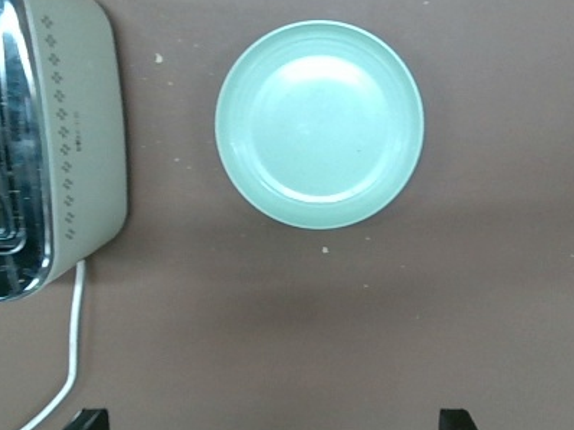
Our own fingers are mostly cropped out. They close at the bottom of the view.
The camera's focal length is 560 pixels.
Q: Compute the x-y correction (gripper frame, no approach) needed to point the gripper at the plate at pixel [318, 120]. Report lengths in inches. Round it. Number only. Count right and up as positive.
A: (1, 5)
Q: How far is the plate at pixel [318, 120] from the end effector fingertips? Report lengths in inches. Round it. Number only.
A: 16
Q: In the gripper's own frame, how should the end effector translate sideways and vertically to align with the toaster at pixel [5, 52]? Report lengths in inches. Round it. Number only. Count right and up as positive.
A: (-8, 6)
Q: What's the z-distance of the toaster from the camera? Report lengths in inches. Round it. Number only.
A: 15
